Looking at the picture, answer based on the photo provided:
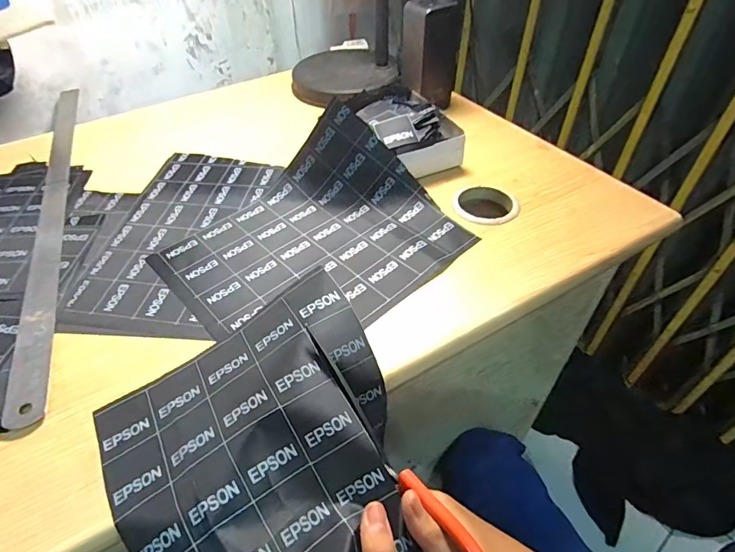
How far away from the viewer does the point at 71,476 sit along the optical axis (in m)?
0.282

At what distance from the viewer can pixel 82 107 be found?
28.78 inches

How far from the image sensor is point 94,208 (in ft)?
1.564

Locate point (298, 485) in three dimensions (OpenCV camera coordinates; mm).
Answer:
(-43, 130, 276)

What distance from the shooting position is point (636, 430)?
1.037 meters

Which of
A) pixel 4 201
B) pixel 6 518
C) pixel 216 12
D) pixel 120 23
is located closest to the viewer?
pixel 6 518

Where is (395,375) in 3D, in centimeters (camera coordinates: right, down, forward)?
(2.0, 7.7, 34.8)

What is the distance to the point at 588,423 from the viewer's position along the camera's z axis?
3.449 ft

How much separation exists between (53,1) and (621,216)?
2.392 ft

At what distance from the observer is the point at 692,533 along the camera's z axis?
0.926m

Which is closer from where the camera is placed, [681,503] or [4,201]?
[4,201]

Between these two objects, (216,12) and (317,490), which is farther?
(216,12)

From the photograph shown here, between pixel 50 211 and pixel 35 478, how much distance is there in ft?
0.991

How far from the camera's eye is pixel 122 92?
0.767 m

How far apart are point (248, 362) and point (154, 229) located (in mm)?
223

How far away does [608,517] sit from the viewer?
953 mm

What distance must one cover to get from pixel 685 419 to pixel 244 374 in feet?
3.549

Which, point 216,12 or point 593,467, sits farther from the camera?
point 593,467

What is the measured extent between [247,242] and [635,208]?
1.280ft

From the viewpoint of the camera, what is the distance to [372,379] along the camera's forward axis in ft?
1.090

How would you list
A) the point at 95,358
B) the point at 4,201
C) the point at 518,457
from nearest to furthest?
the point at 95,358, the point at 4,201, the point at 518,457

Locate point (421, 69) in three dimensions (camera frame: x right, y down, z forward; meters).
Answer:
(0.067, -0.259, 0.570)

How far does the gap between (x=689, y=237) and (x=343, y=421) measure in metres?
0.862
